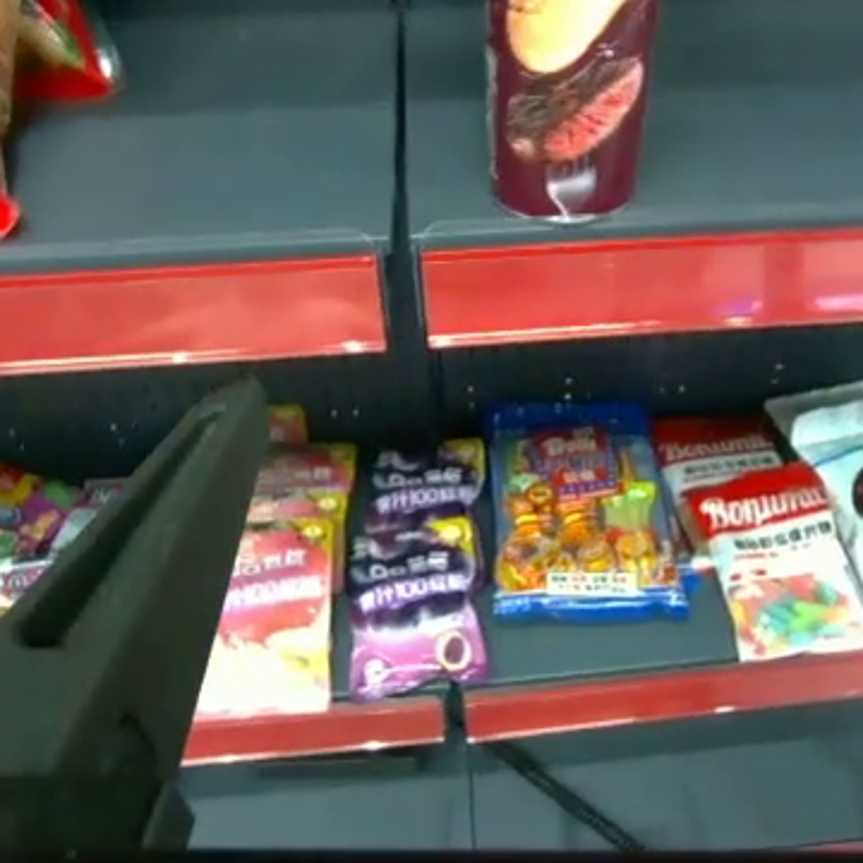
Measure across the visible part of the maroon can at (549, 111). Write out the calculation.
Physical size ≈ 6.1 cm
Edges: (490, 111), (643, 111)
Size in pixels = 643 − 490 = 153 px
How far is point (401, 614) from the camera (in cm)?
65.6
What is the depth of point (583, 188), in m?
0.325
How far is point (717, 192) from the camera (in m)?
0.350
